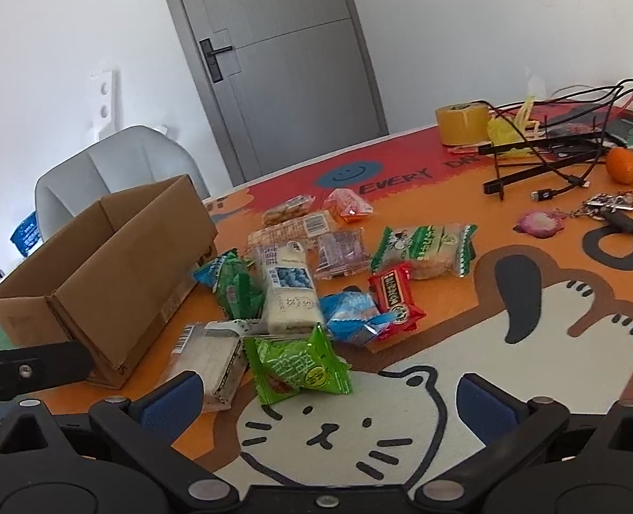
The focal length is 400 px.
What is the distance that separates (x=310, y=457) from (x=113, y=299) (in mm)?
189

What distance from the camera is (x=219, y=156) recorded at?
194.8 cm

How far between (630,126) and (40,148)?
2.331 m

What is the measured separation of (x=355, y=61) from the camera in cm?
187.4

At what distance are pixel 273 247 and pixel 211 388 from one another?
5.78 inches

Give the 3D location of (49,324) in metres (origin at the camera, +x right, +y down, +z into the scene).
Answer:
(-0.198, 0.047, 0.244)

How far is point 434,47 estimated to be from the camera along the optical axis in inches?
47.79

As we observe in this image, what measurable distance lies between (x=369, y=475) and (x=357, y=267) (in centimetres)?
17.7

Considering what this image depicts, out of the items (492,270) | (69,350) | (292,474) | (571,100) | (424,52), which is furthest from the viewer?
(424,52)

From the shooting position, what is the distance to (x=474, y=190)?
15.63 inches

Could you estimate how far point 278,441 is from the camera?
207 mm

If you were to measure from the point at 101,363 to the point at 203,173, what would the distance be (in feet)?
6.002

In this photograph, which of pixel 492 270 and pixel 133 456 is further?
pixel 492 270

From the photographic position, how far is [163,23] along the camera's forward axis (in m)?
1.589

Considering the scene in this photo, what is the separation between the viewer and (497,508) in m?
0.046

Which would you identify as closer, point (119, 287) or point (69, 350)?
point (69, 350)

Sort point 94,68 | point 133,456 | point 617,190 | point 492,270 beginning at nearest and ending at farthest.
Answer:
point 133,456 < point 492,270 < point 617,190 < point 94,68

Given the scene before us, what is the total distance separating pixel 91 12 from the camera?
4.805ft

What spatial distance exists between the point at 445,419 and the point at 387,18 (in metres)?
1.689

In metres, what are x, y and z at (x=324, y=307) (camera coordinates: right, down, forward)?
(0.006, 0.034, 0.271)

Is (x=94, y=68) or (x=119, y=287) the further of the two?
(x=94, y=68)

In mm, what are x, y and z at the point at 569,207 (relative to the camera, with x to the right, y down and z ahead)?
(235, -49, 318)

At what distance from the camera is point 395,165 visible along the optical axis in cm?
51.8
